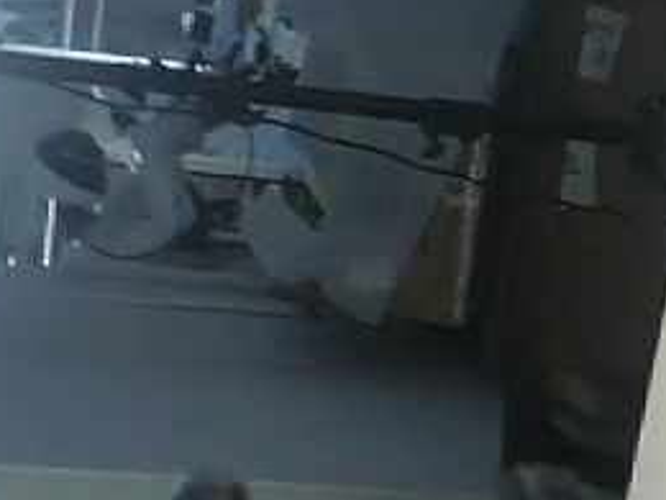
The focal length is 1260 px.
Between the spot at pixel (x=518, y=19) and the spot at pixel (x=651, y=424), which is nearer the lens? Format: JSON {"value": "spot at pixel (x=651, y=424)"}
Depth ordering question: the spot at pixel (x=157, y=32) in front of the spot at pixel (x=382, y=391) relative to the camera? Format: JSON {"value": false}
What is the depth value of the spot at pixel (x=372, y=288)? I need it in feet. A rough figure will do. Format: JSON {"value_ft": 7}
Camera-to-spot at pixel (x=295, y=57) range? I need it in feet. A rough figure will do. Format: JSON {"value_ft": 7}
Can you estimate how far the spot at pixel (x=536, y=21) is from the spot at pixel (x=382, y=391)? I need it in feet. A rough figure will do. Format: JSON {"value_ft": 2}
